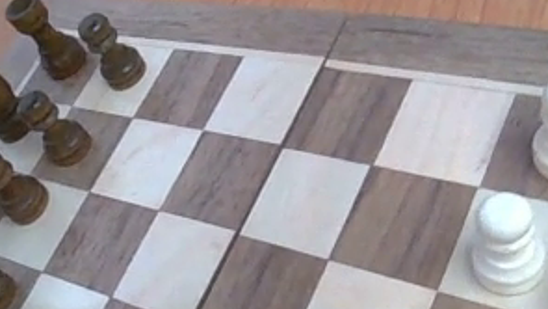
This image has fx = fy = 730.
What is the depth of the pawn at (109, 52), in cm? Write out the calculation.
Actual span ≈ 2.8 cm
Endpoints: (82, 23), (136, 82)
Apparent span = √((136 − 82)² + (82 − 23)²) = 80 px
Distance = focal length × actual span ÷ apparent span = 730 × 2.8 ÷ 80 = 25.5 cm
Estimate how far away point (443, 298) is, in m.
0.176
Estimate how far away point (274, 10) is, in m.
0.248
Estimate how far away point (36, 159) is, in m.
0.259
